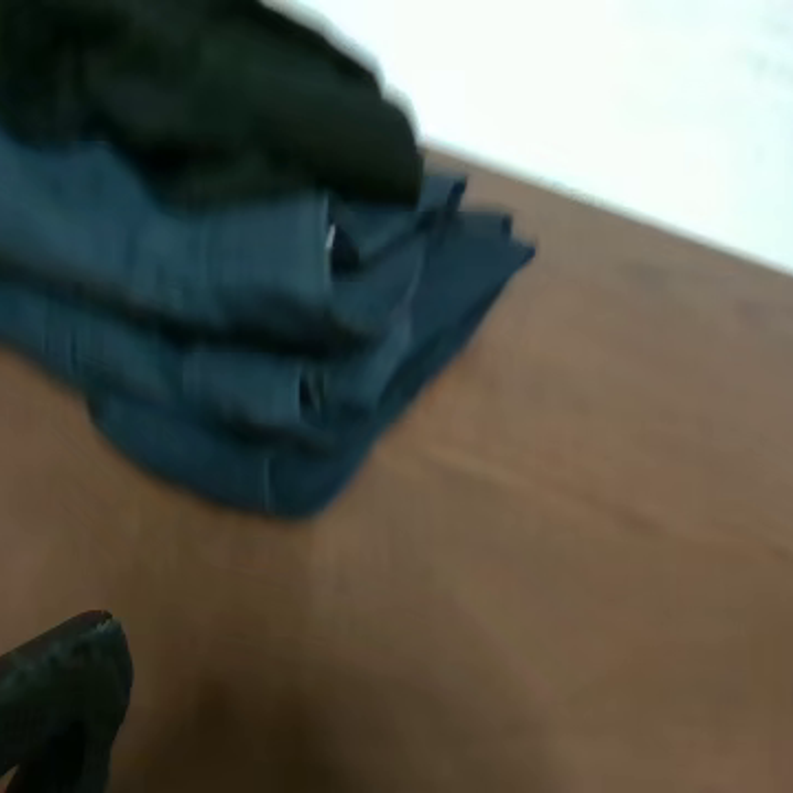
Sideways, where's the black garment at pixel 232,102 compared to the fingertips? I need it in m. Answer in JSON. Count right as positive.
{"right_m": -0.088}
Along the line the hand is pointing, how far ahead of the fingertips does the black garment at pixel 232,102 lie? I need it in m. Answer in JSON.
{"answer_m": 0.217}
